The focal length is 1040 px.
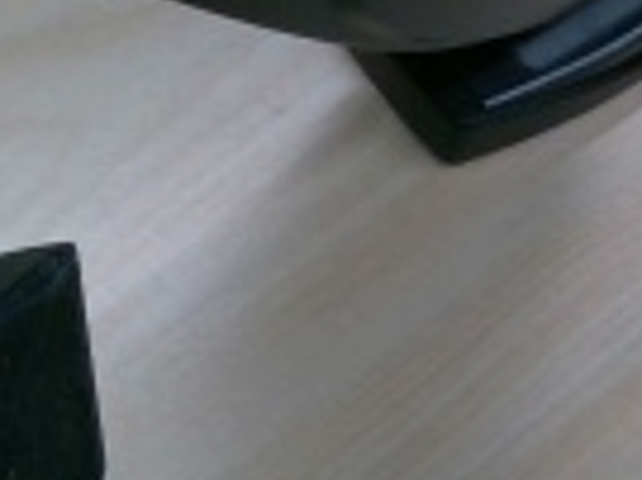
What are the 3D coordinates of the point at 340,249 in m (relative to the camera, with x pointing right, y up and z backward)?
(0.004, -0.002, -0.191)

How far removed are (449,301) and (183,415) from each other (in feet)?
0.163

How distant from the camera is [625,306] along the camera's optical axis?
18.3cm

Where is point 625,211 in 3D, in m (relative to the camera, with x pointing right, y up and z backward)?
(0.058, 0.006, -0.190)

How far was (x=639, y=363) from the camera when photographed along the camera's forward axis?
0.179m

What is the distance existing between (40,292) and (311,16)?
5.5cm

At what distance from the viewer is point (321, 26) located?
132 mm

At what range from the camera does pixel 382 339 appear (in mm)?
184

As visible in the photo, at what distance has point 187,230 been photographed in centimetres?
19.5

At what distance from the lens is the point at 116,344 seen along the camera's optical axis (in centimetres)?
18.8

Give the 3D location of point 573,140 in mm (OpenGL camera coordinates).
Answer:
(49, 19, -196)

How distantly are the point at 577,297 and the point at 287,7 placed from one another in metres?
0.087

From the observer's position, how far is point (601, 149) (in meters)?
0.195

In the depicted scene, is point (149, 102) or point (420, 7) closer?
point (420, 7)

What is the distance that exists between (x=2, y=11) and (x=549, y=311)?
119 millimetres

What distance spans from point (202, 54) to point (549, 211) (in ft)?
0.240

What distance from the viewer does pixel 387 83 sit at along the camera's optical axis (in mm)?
198

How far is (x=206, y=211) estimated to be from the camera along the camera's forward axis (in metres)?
0.196

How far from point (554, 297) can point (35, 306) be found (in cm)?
11.7
